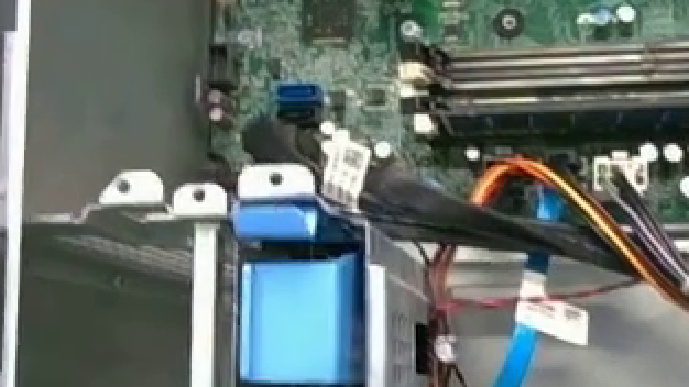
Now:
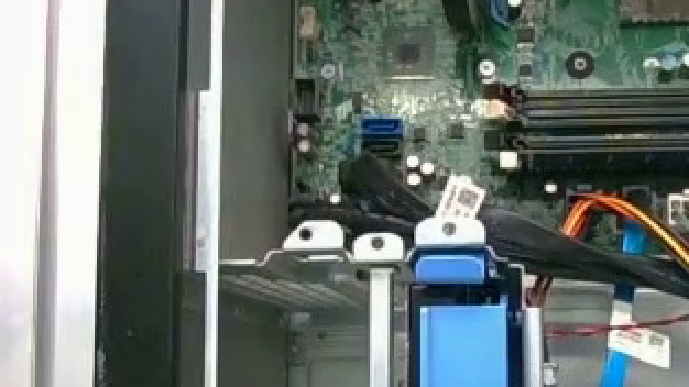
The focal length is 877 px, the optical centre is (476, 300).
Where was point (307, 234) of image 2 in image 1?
[125, 186]
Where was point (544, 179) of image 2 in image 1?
[467, 145]
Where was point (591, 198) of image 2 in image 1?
[507, 163]
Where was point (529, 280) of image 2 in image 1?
[428, 249]
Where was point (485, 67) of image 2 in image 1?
[407, 27]
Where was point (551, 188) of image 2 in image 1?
[473, 154]
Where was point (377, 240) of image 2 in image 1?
[199, 192]
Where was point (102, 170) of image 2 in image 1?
out of view
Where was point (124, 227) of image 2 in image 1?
out of view
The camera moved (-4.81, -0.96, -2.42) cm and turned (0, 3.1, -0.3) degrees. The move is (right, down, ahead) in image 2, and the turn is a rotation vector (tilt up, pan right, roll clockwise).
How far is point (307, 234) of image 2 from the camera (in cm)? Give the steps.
Same point in image 1: (125, 186)
Lens distortion: small
With the camera's turn undone = (125, 186) rotated by (0, -3.1, 0.3) degrees = (69, 181)
Parallax in x = 69 − 307 = -238 px
Pixels from centre = 69 − 476 = -407 px
Depth = (focal length × move right − pixels from centre × move ahead) / parallax = (877 × (-4.81) − (-407) × (-2.42)) / (-238) = (-4218.37 − 984.94) / (-238) = -5203.31 / (-238) = 21.9 cm
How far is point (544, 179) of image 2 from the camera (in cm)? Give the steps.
Same point in image 1: (467, 145)
Lens distortion: small
With the camera's turn undone = (467, 145) rotated by (0, -3.1, 0.3) degrees = (420, 145)
Parallax in x = 420 − 544 = -124 px
Pixels from centre = 420 − 476 = -56 px
Depth = (focal length × move right − pixels from centre × move ahead) / parallax = (877 × (-4.81) − (-56) × (-2.42)) / (-124) = (-4218.37 − 135.52) / (-124) = -4353.89 / (-124) = 35.1 cm
